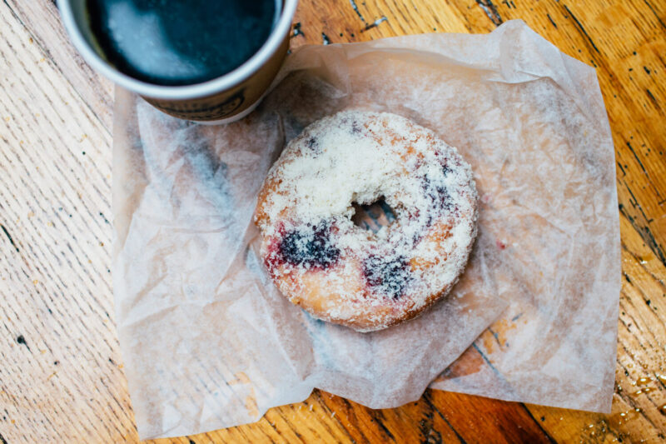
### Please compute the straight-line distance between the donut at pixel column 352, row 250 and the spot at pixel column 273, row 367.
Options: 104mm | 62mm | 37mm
62mm

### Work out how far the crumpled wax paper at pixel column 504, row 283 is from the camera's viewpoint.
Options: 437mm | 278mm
278mm

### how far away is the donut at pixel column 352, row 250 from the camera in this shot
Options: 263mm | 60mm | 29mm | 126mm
263mm

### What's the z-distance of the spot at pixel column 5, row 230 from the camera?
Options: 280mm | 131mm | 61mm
280mm

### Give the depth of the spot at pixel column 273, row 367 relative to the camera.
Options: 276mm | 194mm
276mm

